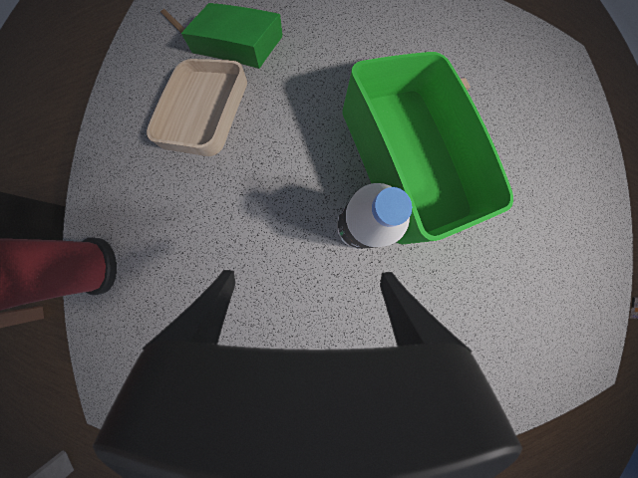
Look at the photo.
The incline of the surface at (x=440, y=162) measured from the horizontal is 0°.
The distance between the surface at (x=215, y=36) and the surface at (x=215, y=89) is 8.5 centimetres.
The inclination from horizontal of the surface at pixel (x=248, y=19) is 0°.
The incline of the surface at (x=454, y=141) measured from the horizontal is 90°.
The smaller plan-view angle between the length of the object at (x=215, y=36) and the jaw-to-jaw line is 23°.
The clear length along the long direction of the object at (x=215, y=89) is 13.6 centimetres.
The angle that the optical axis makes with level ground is 86°.
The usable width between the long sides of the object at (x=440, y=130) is 12.7 centimetres.
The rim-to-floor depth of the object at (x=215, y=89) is 3.0 centimetres.
